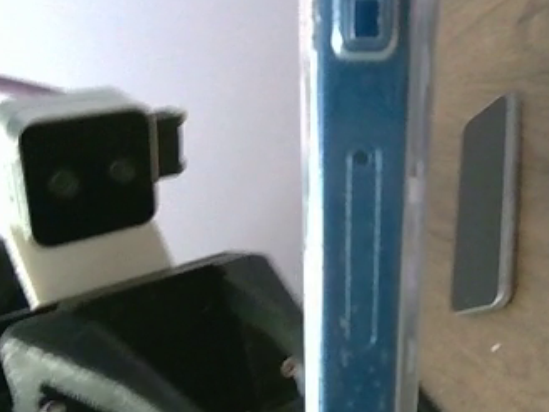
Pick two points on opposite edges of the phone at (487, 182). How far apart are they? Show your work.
True size ≈ 14.6 cm
Edges: (480, 310), (493, 102)
Size in pixels = √((493 - 480)² + (310 - 102)²) = 208 px
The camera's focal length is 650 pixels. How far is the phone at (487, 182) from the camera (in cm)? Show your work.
Depth = focal length × true size / size in pixels = 650 × 14.6 / 208 = 45.6 cm
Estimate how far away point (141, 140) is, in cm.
20.8
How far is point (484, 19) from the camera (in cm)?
50.7
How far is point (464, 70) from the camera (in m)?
0.53
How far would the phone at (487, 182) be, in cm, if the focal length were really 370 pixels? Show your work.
Depth = focal length × true size / size in pixels = 370 × 14.6 / 208 = 26.0 cm
